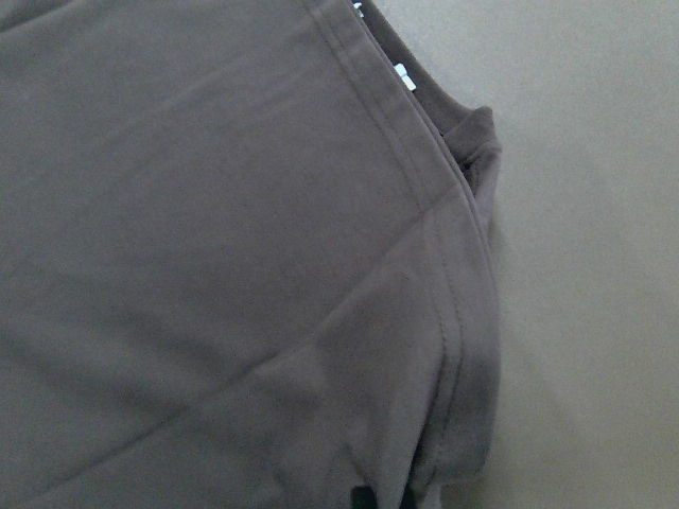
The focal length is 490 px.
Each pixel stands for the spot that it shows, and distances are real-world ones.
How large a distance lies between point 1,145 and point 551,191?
0.324 metres

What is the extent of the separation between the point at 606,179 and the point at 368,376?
0.149 meters

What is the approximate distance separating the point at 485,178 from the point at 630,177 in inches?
2.68

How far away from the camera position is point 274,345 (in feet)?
0.789

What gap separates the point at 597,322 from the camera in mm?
223

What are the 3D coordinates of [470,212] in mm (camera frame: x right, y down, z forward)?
(62, -19, 236)

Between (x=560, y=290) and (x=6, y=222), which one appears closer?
(x=560, y=290)

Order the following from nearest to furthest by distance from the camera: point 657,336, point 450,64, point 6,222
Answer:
point 657,336 → point 450,64 → point 6,222

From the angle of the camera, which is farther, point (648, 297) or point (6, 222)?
point (6, 222)

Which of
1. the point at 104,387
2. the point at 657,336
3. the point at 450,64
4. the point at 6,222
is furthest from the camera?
the point at 6,222

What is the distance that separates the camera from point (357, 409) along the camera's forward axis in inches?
8.37

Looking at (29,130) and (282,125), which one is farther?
(29,130)

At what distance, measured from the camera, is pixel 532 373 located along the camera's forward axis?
22.2 centimetres

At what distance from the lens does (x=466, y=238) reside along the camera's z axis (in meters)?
0.228

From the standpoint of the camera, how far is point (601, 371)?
0.217 meters

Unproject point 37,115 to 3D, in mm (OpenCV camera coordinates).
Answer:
(-190, -87, 307)

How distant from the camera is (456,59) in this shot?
268 millimetres

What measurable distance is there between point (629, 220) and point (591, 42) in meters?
0.098

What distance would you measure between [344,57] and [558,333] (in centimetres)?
18.5

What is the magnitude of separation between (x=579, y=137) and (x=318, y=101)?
0.138 m

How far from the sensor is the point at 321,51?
0.928 ft

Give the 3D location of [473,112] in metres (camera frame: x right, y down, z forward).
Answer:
(0.070, -0.073, 0.257)

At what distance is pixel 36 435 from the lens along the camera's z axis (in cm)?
24.8
